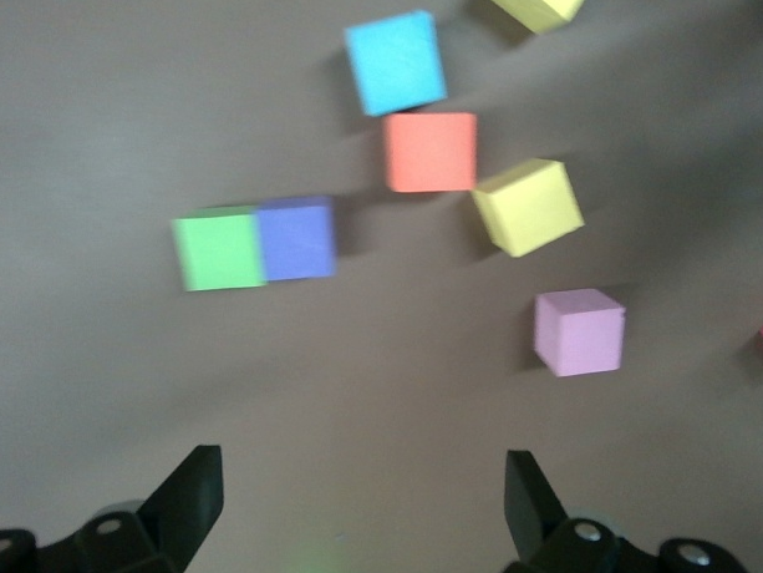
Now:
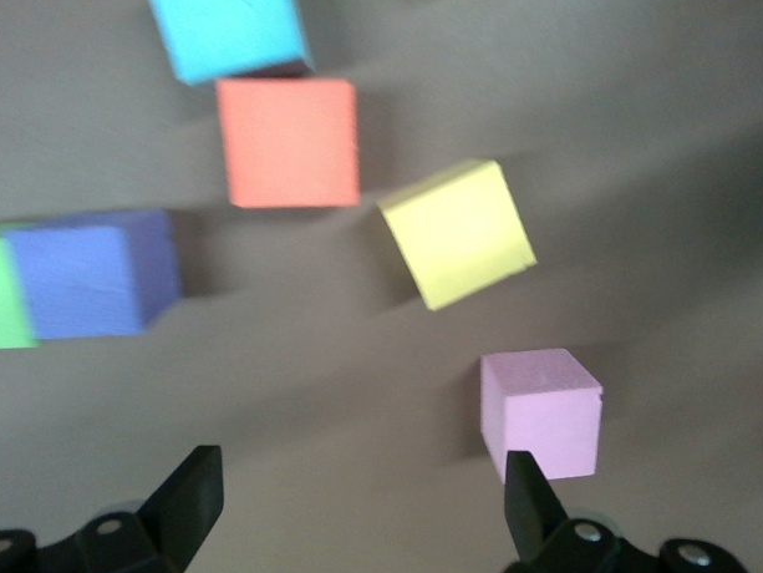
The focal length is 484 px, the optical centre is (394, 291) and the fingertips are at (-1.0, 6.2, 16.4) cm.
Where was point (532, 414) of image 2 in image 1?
[578, 327]
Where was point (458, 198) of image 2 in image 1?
[536, 185]
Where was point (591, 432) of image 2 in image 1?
[616, 341]
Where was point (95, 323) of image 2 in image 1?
[303, 269]
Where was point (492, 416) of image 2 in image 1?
[546, 334]
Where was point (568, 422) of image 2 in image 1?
[601, 333]
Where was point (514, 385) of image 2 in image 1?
[566, 308]
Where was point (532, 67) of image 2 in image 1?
[575, 96]
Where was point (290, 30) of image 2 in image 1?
[436, 82]
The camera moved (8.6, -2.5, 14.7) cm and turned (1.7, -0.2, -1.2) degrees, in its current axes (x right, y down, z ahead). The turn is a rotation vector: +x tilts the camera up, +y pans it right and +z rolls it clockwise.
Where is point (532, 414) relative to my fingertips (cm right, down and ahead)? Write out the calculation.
Same point in image 1: (578, 327)
Lens distortion: small
With the camera's turn undone = (578, 327) rotated by (-1.7, 0.2, 1.2) degrees = (580, 345)
Shift in y = 345 − 414 = -69 px
Pixels from centre = 345 − 291 = 54 px
Depth = (focal length × move down − pixels from centre × move ahead) ÷ shift = (484 × (-2.5) − 54 × 14.7) ÷ (-69) = (-1210 − 793.8) ÷ (-69) = -2003.8 ÷ (-69) = 29.0 cm
Right of the camera = (x − centre x) × depth ÷ focal length = (532 − 394) × 29.0 ÷ 484 = 8.3 cm
Down from the camera = (y − centre y) × depth ÷ focal length = (414 − 291) × 29.0 ÷ 484 = 7.4 cm
Offset = (right, down, depth) − fingertips = (8.3, 7.4, 29.0) − (-1.0, 6.2, 16.4) = (9.3, 1.2, 12.6) cm
Between the fingers? no
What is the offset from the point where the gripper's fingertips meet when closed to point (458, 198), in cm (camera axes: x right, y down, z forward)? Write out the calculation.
Same point in image 1: (536, 185)
Lens distortion: small
With the camera's turn undone = (536, 185) rotated by (-1.7, 0.2, 1.2) degrees = (539, 203)
Shift in x = 539 − 458 = 81 px
Pixels from centre = 539 − 394 = 145 px
Depth = (focal length × move right − pixels from centre × move ahead) ÷ shift = (484 × 8.6 − 145 × 14.7) ÷ 81 = (4162.4 − 2131.5) ÷ 81 = 2030.9 ÷ 81 = 25.1 cm
Right of the camera = (x − centre x) × depth ÷ focal length = (458 − 394) × 25.1 ÷ 484 = 3.3 cm
Down from the camera = (y − centre y) × depth ÷ focal length = (198 − 291) × 25.1 ÷ 484 = -4.8 cm
Offset = (right, down, depth) − fingertips = (3.3, -4.8, 25.1) − (-1.0, 6.2, 16.4) = (4.3, -11.0, 8.7) cm
Between the fingers? no
